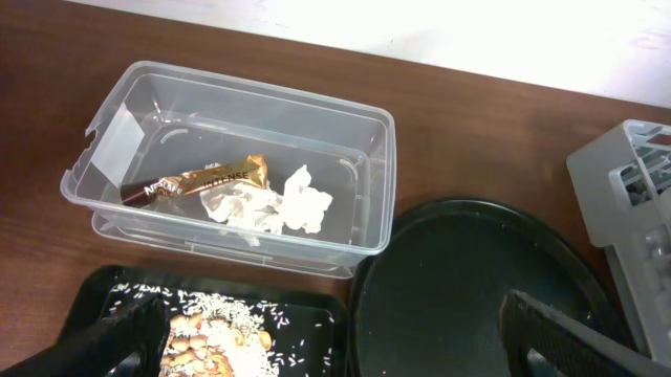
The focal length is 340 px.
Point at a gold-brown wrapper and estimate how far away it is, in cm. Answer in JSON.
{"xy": [247, 172], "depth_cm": 40.3}
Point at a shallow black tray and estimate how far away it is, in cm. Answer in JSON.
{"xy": [308, 308], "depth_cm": 39.4}
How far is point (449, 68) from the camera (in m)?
0.637
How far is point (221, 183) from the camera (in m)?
0.401
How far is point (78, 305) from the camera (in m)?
0.344
